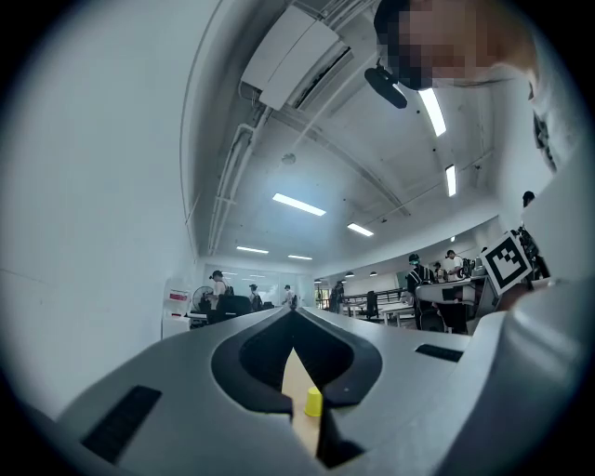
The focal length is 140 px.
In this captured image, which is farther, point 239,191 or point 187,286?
point 239,191

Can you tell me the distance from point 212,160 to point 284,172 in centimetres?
146.5

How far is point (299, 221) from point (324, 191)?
1606 mm

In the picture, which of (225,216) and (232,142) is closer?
(232,142)

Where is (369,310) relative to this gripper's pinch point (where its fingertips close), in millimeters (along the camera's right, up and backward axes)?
(2442, -2317, -3854)

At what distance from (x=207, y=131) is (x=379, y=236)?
18.470ft

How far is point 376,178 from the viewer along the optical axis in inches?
104.33

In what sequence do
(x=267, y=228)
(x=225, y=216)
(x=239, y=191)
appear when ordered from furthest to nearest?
(x=267, y=228) > (x=239, y=191) > (x=225, y=216)

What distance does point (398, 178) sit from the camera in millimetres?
2779

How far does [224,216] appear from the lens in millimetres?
2675

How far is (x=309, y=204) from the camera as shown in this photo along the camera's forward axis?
8.816 ft

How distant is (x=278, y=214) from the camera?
4.412 m

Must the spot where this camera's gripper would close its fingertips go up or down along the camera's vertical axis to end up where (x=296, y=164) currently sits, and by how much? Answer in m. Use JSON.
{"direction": "up", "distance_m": 1.568}

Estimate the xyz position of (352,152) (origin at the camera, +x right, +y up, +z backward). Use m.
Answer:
(1.089, 1.588, -2.276)

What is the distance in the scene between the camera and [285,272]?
5842mm

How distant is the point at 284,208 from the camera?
4140mm

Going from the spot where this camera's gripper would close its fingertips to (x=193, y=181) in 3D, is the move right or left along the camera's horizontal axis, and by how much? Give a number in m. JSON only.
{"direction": "left", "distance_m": 1.397}

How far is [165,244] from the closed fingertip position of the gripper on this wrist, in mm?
1611

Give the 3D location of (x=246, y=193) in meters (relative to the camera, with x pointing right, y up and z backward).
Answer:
(-1.221, 1.127, -3.404)

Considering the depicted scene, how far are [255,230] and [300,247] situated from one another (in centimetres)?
243.7

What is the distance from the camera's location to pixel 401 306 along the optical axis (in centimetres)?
213.5

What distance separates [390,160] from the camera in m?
2.338

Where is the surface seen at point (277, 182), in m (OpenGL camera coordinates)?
(-0.400, 1.296, -3.154)

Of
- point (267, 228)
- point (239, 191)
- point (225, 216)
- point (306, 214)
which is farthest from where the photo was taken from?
point (267, 228)

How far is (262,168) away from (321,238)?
4153 millimetres

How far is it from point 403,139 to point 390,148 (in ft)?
0.926
